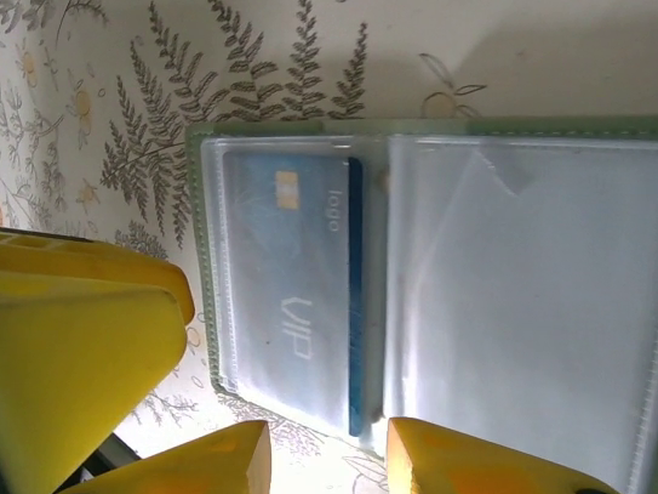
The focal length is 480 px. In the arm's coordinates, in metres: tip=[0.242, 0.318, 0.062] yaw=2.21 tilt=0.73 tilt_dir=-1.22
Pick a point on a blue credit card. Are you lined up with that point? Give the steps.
Blue credit card: pixel (291, 247)
Going straight down, the gripper lands at: (429, 367)
Error right in the picture: about -0.046 m
Error up in the picture: about 0.027 m
Picture right, in the arm's axes = (cos(yaw), sin(yaw)) = (cos(2.21), sin(2.21)) = (-0.597, 0.803)
Picture up, in the arm's axes = (-sin(yaw), cos(yaw)) = (-0.803, -0.597)
Move = error right * picture right + error up * picture up = -0.046 * (-0.597, 0.803) + 0.027 * (-0.803, -0.597) = (0.006, -0.053) m
Goal = tip + move = (0.242, 0.318) + (0.006, -0.053) = (0.248, 0.265) m
Length of the move = sqrt(0.006^2 + (-0.053)^2) = 0.053 m
Lined up (within 0.02 m)? 0.053 >= 0.02, so no
